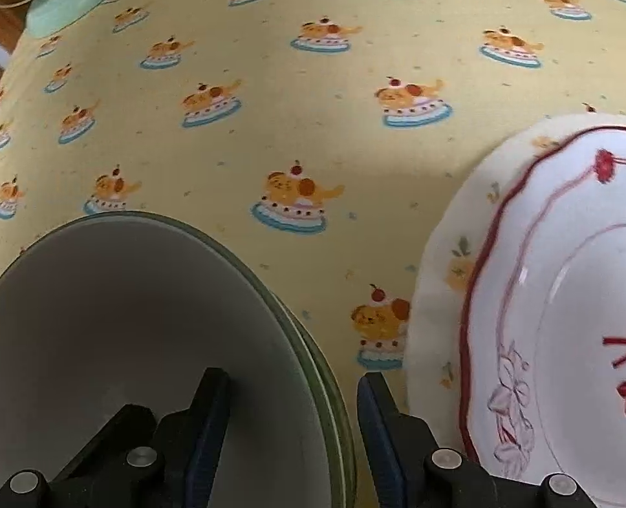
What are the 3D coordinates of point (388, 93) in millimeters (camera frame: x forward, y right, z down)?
(200, 41, -87)

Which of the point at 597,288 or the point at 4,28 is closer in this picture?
the point at 597,288

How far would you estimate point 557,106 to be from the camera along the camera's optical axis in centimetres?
18.0

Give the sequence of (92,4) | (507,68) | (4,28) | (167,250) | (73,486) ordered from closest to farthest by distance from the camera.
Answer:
(73,486), (167,250), (507,68), (92,4), (4,28)

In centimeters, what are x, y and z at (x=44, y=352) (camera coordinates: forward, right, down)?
(10.9, -9.0, 3.2)

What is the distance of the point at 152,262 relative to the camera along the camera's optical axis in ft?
0.34

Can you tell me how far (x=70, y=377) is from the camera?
4.56 inches

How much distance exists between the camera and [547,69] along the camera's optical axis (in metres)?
0.19

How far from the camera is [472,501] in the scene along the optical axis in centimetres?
5.9

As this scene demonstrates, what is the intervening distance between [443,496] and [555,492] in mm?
25

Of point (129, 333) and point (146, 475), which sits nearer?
point (146, 475)

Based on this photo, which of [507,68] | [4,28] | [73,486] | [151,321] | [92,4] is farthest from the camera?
[4,28]

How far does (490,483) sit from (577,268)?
0.10m

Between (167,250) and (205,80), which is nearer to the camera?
(167,250)

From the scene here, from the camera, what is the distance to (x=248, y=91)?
0.22 meters

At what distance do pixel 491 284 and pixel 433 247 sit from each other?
0.99 inches

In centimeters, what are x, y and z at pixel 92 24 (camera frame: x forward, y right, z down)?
(29.4, -20.6, -22.6)

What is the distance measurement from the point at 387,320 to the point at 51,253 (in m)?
0.13

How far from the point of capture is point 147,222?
0.09 metres

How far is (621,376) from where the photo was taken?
114 mm

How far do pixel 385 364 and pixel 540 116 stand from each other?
15.3cm

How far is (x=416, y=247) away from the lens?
0.17 metres

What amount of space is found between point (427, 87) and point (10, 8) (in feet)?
1.94
